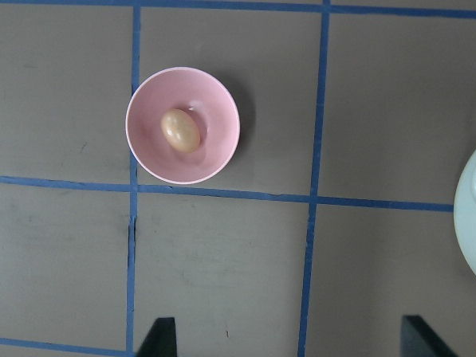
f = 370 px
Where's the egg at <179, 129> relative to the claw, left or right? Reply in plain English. The egg at <179, 129> lies to the gripper's left.
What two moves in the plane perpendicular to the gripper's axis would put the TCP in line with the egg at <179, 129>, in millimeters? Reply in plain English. To line the gripper up with the egg at <179, 129> in its own frame, it should move 111 mm to the left and 104 mm up.
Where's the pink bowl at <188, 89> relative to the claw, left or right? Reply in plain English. The pink bowl at <188, 89> lies to the gripper's left.
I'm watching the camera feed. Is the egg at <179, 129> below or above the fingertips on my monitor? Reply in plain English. The egg at <179, 129> appears above the fingertips in the frame.
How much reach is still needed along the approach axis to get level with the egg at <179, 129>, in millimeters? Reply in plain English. In the pointing direction, the distance still to close between the jaws and the egg at <179, 129> is 319 mm.
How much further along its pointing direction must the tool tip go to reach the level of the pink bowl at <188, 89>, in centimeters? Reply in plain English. The gripper's remaining advance to be level with the pink bowl at <188, 89> is 31.1 cm.
